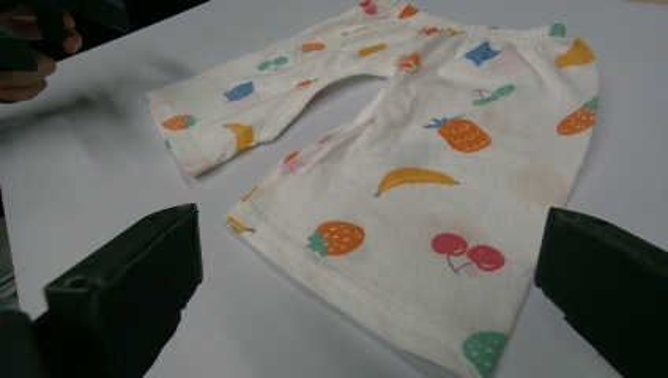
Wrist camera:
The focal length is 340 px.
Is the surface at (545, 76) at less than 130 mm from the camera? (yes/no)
No
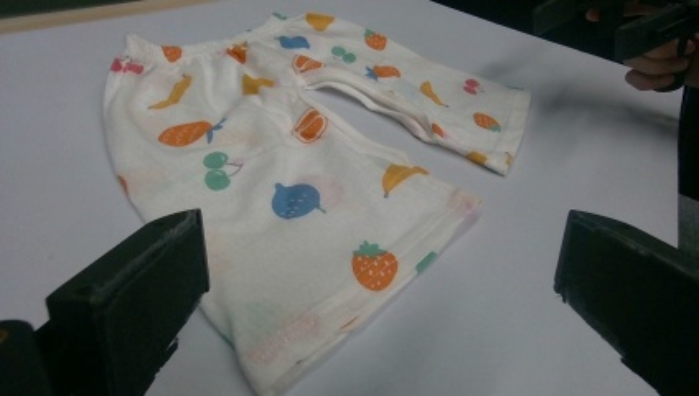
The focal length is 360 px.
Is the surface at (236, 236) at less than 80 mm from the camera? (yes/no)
No
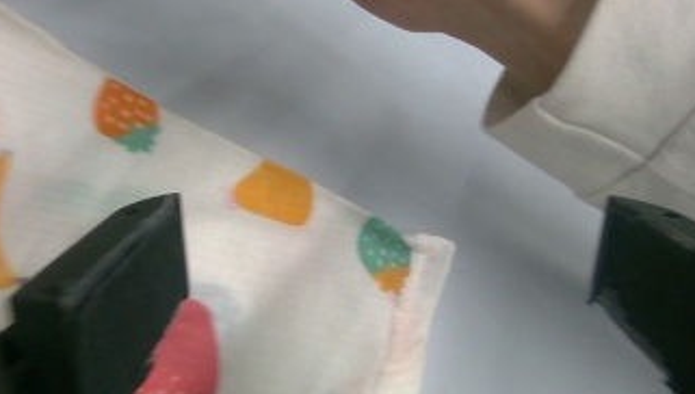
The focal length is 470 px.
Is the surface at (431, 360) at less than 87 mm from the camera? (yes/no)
No
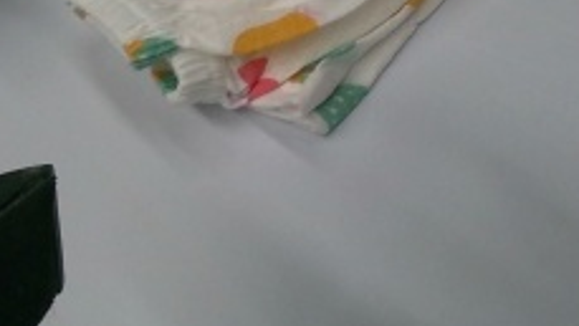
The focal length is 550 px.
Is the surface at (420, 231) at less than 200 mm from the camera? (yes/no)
Yes
